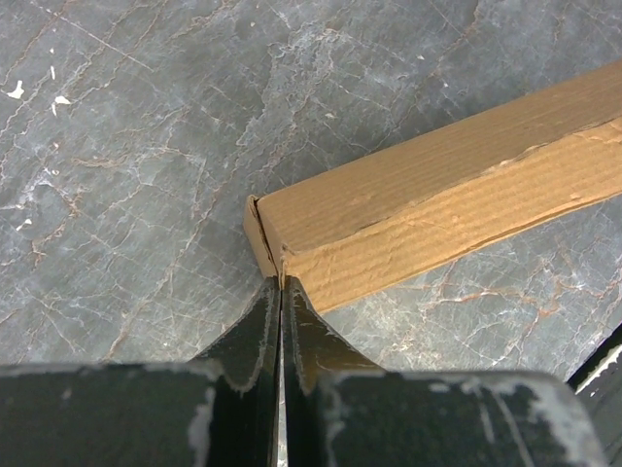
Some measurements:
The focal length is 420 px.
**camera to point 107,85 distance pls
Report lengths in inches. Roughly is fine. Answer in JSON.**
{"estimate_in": 9}

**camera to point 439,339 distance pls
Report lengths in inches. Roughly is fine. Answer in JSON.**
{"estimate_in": 10}

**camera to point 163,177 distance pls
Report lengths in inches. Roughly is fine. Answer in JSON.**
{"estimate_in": 9}

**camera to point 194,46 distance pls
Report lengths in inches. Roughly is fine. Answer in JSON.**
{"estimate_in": 10}

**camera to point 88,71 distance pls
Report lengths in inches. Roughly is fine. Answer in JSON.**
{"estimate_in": 9}

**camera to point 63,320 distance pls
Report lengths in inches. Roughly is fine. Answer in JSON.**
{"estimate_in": 9}

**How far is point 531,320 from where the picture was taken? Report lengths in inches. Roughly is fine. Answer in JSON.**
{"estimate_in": 11}

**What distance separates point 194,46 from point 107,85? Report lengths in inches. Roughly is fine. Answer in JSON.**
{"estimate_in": 2}

